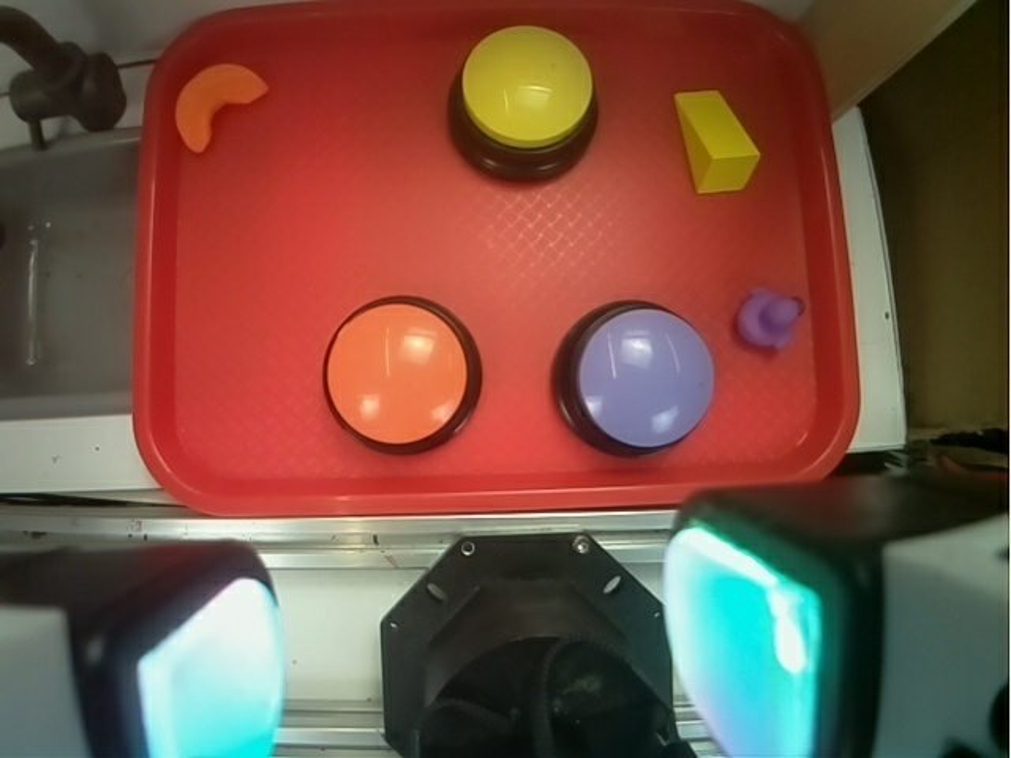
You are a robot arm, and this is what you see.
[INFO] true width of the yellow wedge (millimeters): 35
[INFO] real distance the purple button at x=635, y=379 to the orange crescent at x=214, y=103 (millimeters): 300
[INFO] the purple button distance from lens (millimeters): 265
